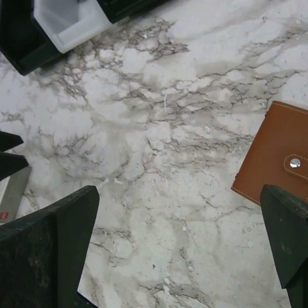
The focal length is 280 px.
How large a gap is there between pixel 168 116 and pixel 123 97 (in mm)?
96

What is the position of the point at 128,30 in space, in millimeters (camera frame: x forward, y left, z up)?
(455, 39, 198)

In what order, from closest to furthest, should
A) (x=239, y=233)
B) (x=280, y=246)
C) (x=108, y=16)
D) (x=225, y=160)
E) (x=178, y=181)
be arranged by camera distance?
(x=280, y=246) < (x=239, y=233) < (x=225, y=160) < (x=178, y=181) < (x=108, y=16)

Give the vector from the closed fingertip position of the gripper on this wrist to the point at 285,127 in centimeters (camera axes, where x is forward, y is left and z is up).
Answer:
(11.1, -11.6, 4.6)

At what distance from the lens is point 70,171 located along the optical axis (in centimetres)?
48.7

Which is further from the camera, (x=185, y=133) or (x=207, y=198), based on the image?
(x=185, y=133)

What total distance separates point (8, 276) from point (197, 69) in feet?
1.075

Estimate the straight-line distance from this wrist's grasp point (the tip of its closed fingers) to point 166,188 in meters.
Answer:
0.212

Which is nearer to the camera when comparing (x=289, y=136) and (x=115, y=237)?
(x=289, y=136)

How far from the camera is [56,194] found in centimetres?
49.9

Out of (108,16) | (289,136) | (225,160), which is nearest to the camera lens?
(289,136)

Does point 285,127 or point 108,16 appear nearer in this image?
point 285,127

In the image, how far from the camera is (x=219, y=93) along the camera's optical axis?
33.3 cm

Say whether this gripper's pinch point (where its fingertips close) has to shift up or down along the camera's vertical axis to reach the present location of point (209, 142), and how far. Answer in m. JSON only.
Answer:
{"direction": "up", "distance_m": 0.033}

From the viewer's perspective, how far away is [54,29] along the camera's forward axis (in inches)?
19.34

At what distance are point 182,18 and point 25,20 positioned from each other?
14.34 inches

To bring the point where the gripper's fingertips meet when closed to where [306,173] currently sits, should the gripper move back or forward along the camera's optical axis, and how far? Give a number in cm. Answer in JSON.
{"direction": "forward", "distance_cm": 8.8}

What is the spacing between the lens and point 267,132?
0.272 m

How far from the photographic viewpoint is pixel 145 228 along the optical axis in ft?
1.213

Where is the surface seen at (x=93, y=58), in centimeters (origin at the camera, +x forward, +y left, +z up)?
(49.8, 10.2, 16.4)

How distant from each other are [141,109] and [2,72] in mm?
464

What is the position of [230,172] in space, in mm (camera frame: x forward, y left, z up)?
(308, -87, -21)

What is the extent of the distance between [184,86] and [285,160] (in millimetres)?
173

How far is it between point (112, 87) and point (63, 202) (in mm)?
361

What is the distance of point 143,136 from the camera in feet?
1.305

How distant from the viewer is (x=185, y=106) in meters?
0.361

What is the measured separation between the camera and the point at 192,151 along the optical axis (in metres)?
0.343
